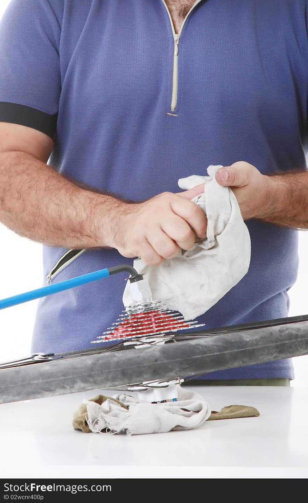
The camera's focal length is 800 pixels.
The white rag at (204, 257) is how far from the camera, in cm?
Roughly 97.0cm from the viewpoint.
